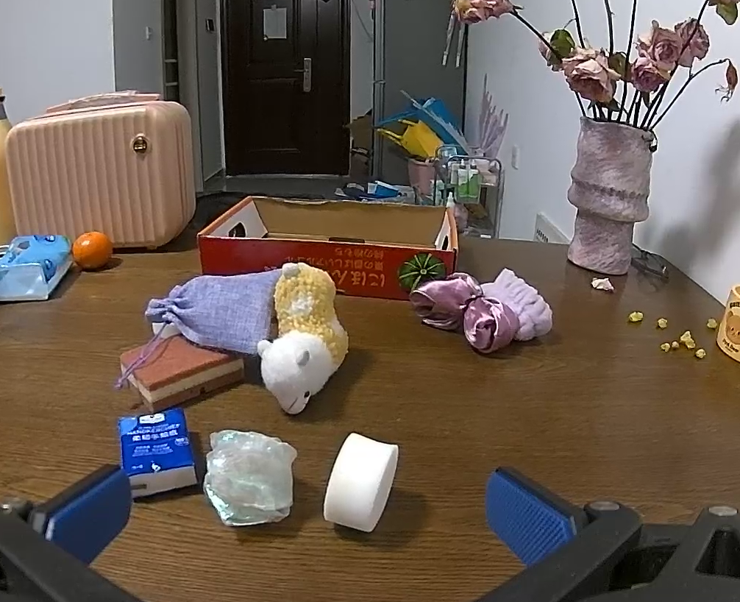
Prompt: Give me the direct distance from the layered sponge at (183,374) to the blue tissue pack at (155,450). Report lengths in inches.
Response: around 4.0 inches

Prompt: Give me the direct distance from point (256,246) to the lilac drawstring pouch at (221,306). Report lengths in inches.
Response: around 8.0 inches

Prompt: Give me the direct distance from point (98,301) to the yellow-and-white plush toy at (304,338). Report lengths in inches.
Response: around 14.2 inches

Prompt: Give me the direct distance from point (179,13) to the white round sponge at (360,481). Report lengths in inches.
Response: around 178.7 inches

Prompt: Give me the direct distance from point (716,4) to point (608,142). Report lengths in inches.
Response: around 11.1 inches

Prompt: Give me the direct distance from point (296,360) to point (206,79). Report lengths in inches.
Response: around 179.0 inches

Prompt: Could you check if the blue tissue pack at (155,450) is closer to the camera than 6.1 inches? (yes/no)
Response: no

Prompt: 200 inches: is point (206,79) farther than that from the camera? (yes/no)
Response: no

